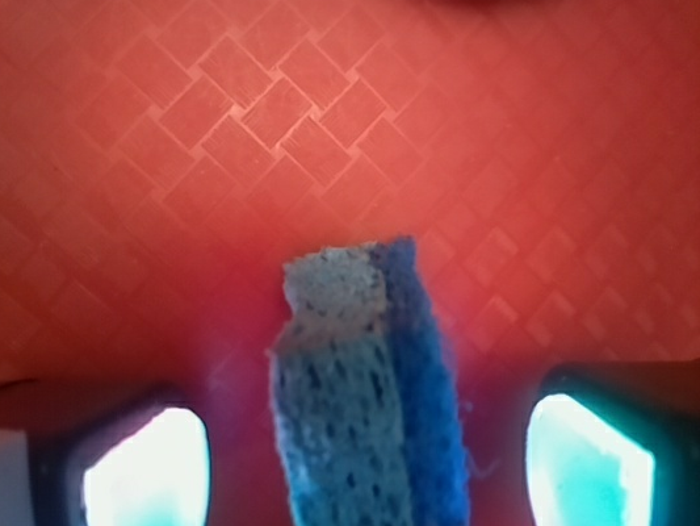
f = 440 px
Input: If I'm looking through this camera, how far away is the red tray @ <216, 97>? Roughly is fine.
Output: 7cm.
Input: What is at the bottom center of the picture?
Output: It's a blue, fuzzy strip with a paler, dark-speckled face, perhaps a piece of sponge or cloth.
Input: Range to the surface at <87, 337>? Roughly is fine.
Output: 7cm.
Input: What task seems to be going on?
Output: The gripper seems to be picking up or putting down a blue, fuzzy strip on a red woven-patterned surface.
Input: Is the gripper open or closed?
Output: It's open.
